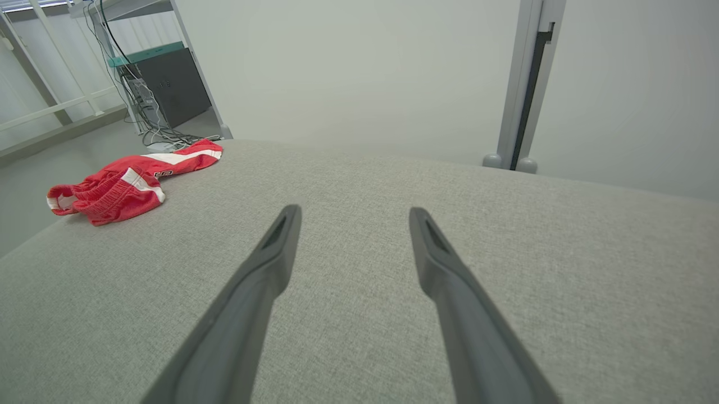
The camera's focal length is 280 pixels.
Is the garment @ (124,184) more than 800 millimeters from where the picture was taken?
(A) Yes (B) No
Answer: (B) No
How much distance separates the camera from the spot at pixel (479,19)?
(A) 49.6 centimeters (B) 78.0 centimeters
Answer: (A) 49.6 centimeters
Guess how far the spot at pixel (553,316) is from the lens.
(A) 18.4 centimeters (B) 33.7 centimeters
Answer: (A) 18.4 centimeters
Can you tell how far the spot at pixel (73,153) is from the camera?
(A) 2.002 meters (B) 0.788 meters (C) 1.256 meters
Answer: (A) 2.002 meters
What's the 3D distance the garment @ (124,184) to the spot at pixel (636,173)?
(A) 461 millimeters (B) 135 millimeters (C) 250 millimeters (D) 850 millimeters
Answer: (D) 850 millimeters
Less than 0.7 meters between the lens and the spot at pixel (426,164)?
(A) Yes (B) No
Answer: (A) Yes
